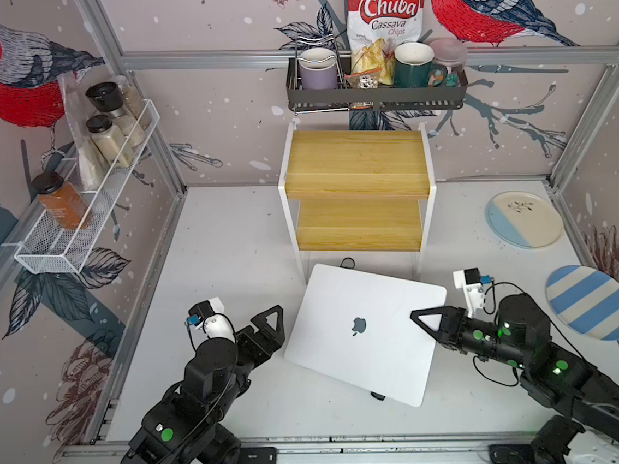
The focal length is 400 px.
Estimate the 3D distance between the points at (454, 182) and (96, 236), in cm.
97.3
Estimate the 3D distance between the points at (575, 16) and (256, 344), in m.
0.98
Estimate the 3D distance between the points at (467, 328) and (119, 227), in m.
0.84
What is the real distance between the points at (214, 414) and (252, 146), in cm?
78.6
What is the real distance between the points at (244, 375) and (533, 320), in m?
0.45
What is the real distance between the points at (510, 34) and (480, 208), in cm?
46.7
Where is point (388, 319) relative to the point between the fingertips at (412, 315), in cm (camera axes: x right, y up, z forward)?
-3.9, -1.7, 4.1
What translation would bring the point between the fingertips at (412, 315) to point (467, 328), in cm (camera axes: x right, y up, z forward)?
8.0, -0.3, -7.4
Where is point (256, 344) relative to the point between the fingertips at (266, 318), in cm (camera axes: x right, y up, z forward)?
0.5, -1.5, -10.9
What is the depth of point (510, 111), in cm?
112.7
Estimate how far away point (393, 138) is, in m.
0.87
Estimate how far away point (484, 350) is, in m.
0.65
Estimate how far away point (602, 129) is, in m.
1.07
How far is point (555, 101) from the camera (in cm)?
109.9
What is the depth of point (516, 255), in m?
1.07
